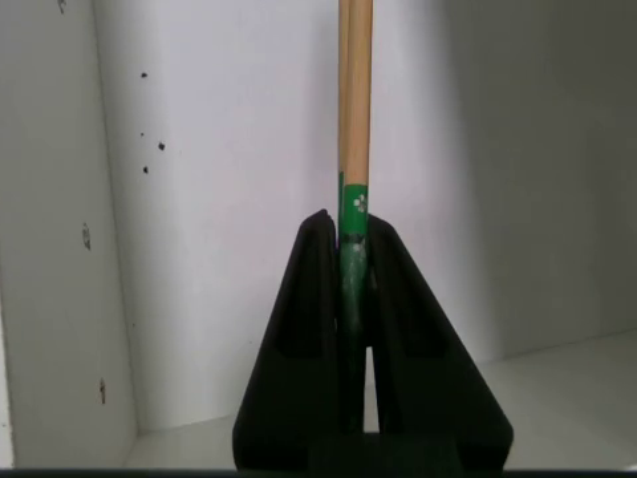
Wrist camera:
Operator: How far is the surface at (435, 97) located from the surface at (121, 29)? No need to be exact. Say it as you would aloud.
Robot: Nineteen centimetres.
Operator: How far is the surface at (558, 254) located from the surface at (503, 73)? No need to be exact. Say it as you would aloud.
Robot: Twelve centimetres.
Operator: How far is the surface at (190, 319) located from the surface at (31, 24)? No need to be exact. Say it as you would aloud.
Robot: Fifteen centimetres.
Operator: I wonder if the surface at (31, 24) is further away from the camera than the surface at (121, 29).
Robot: No.
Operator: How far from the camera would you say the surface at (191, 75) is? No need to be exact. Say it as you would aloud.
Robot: Twenty-four centimetres.
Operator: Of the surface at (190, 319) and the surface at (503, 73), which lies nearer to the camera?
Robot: The surface at (190, 319).
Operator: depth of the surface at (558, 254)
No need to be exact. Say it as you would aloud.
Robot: Twenty-seven centimetres.
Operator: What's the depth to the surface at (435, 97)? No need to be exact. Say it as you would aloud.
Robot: Twenty-seven centimetres.
